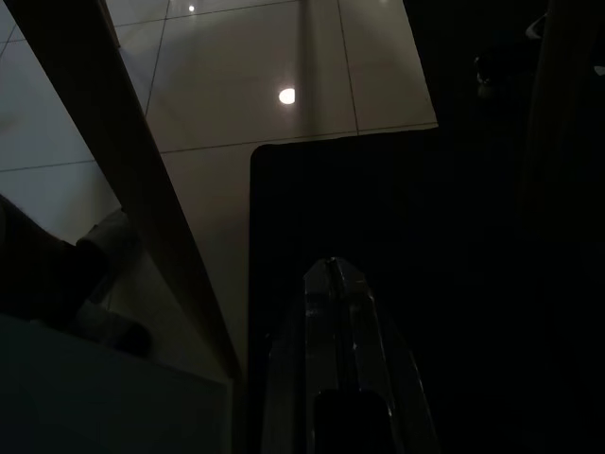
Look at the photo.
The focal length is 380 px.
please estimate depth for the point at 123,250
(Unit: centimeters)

80.6 centimeters

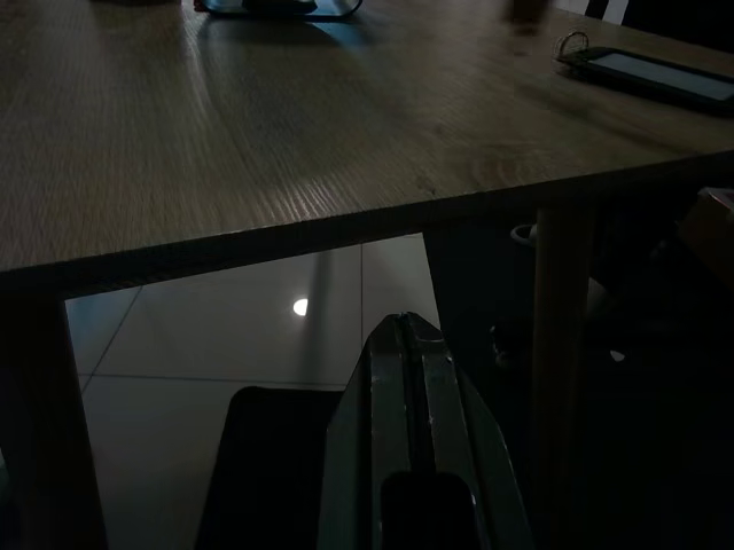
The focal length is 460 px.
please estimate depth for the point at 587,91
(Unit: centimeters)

34.4 centimeters

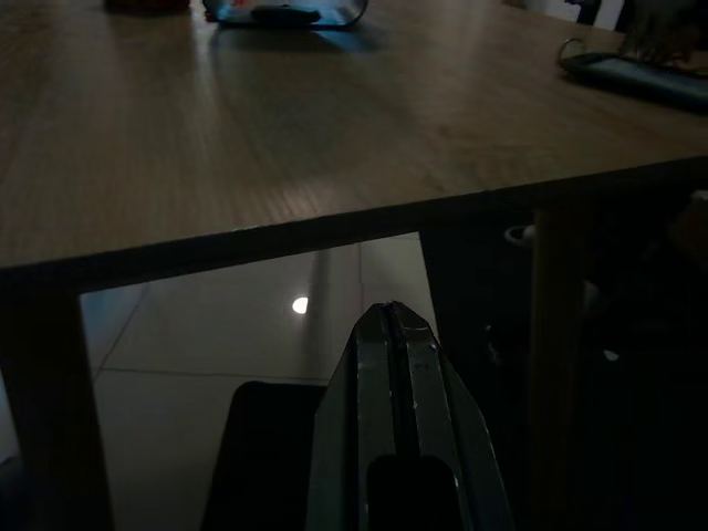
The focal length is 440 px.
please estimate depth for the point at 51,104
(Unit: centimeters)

25.0 centimeters

